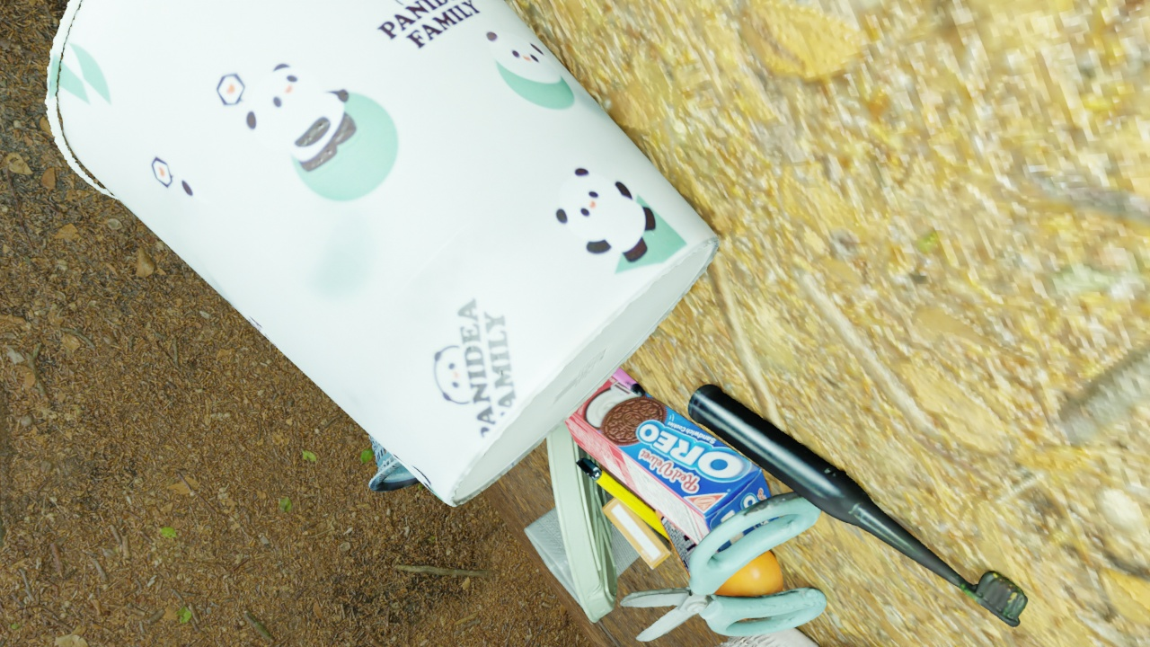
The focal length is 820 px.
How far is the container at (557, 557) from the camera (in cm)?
97.6
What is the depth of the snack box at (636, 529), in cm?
85.5
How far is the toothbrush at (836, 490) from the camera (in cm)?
44.6
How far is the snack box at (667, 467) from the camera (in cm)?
63.1
